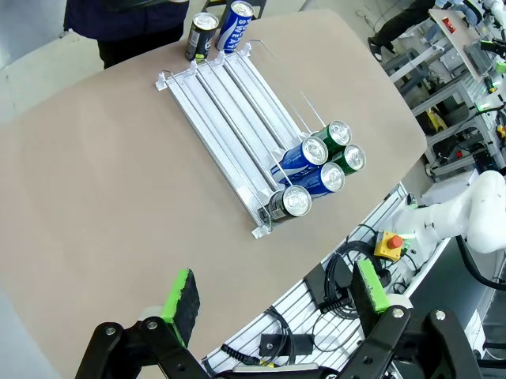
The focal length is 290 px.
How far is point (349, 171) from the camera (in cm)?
51.2
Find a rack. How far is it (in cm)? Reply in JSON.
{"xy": [243, 124], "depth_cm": 59.6}
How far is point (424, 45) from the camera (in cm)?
275.6
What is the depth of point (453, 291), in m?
0.84
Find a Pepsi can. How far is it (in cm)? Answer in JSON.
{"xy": [306, 157], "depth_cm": 47.0}
